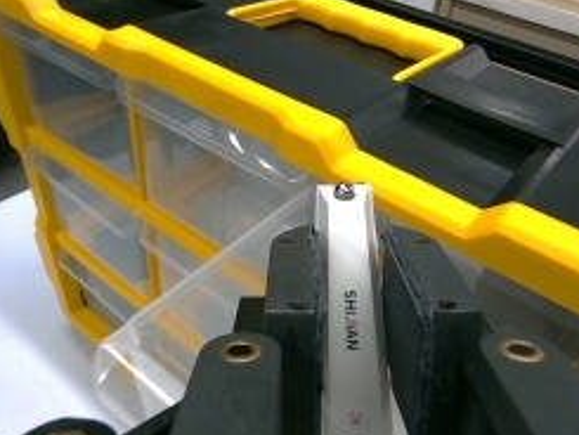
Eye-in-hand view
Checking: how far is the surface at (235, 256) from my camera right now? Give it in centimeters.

It's 16.6 centimetres away.

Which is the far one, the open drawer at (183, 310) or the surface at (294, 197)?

That would be the surface at (294, 197).

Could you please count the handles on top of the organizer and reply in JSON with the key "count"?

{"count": 1}

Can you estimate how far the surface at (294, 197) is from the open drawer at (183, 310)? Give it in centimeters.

The distance is about 7.0 centimetres.

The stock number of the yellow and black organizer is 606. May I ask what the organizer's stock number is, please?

The organizer's stock number is 606.

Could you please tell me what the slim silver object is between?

It is between the two black jaws of the gripper.

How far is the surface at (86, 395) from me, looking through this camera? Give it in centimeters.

Somewhere near 43.5 centimetres.

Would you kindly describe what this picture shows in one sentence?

A black gripper holds a slim silver object with lettering on it in front of a yellow and black organizer with clear drawers, one of which is pulled open.

